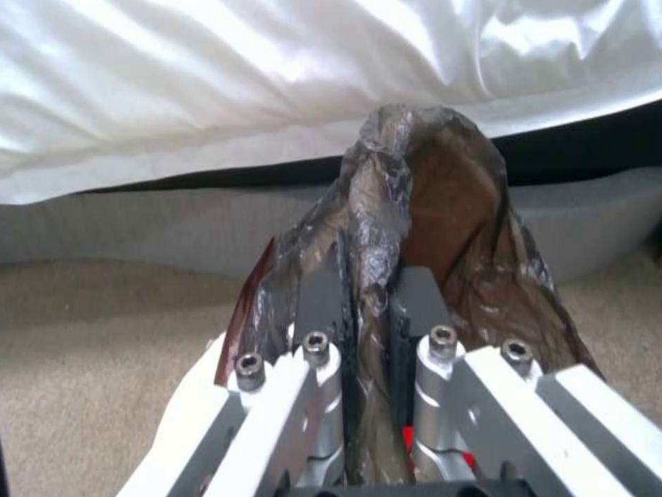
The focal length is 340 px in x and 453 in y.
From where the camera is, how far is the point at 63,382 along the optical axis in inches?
22.90

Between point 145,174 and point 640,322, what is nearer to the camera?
point 145,174

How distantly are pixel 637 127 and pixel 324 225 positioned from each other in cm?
60.9

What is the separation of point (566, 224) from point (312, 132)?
44.5 centimetres

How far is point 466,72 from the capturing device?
1.306 feet

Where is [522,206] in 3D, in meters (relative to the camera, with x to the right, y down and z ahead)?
(0.303, -0.050, 0.542)

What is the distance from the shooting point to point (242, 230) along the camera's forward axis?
623mm

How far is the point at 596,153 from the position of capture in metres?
0.53

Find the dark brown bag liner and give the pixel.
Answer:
(408, 206)

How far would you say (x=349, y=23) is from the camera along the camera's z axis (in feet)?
1.13

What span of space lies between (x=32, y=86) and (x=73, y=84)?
3.8 cm

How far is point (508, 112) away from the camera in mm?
442

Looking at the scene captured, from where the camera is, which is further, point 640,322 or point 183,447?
point 640,322

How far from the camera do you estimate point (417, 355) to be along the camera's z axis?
0.319 feet

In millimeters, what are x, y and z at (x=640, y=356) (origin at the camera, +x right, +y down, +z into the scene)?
(592, 155, 652)

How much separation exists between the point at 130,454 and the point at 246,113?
0.43 m

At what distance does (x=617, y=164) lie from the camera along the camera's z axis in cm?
56.0

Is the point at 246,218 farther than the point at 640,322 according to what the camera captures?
No
